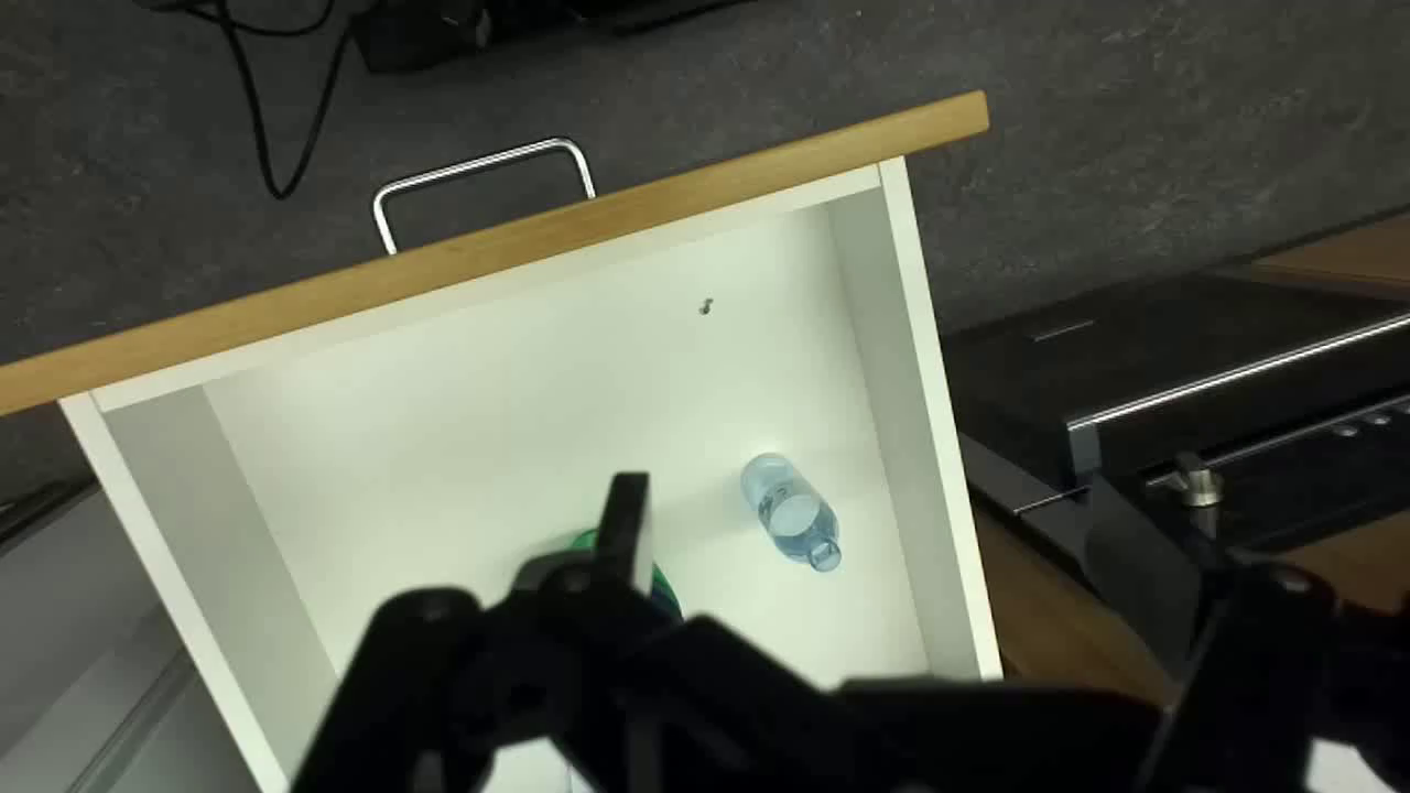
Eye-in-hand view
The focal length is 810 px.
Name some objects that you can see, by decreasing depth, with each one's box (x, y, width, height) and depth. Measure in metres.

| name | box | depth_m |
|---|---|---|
| white drawer | [62, 159, 938, 634] | 0.471 |
| clear plastic bottle | [741, 454, 101, 118] | 0.426 |

